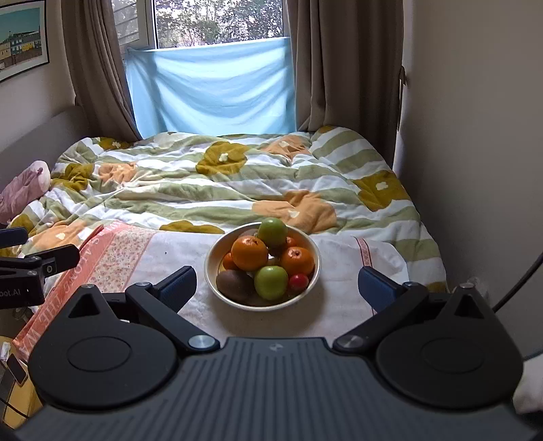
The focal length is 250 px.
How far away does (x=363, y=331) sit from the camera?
0.061 metres

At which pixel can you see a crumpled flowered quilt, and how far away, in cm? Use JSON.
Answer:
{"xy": [221, 183], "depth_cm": 100.8}

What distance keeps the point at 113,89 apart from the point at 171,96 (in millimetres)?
420

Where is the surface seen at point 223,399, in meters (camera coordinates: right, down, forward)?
(-0.010, 0.037, 0.038)

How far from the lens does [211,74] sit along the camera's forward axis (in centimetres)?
141.4

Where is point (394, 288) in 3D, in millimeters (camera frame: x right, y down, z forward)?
(49, 33, 92)

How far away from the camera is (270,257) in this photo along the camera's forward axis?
1.373 ft

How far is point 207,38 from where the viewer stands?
1.300 meters

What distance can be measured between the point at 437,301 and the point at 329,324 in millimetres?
314

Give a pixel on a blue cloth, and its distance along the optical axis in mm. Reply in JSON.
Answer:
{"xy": [210, 92], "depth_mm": 1481}

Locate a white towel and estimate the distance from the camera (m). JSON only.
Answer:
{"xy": [343, 271], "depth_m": 0.434}

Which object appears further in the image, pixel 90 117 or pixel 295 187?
pixel 90 117

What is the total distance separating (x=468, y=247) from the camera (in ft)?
2.337

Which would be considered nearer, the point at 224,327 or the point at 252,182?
the point at 224,327

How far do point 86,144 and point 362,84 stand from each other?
1.658 meters

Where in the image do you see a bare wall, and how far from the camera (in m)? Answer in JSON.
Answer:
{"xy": [475, 153], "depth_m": 0.659}

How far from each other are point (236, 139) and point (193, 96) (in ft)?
1.670

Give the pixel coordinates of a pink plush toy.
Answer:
(27,183)

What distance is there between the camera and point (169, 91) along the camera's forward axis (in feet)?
4.842

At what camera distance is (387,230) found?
2.339 ft

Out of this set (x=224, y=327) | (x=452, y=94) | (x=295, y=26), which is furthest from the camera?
(x=295, y=26)

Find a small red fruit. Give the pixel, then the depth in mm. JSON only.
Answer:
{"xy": [299, 282], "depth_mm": 370}

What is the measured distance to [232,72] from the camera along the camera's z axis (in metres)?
1.405
